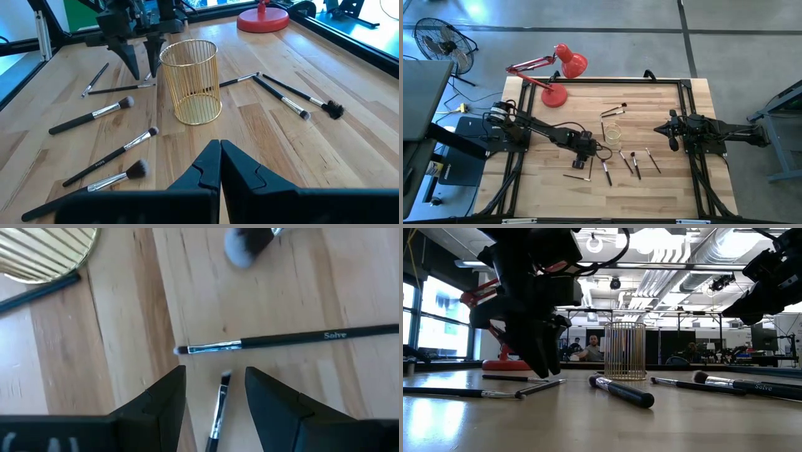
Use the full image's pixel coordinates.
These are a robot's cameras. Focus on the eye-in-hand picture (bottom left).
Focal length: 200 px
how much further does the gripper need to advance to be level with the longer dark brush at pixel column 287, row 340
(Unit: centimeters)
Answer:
about 0.8 cm
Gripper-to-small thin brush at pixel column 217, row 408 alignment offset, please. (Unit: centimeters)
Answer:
0.1 cm to the left, 1.9 cm down
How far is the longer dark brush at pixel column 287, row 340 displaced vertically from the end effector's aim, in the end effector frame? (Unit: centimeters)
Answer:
1.8 cm up
